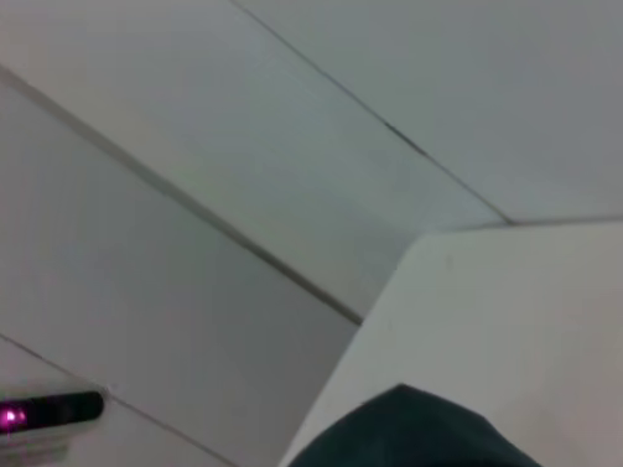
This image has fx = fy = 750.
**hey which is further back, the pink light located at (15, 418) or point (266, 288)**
point (266, 288)

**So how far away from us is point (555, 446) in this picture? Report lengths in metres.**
0.45m

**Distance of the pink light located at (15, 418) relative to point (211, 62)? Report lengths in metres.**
0.35m

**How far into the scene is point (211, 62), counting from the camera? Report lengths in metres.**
0.65m

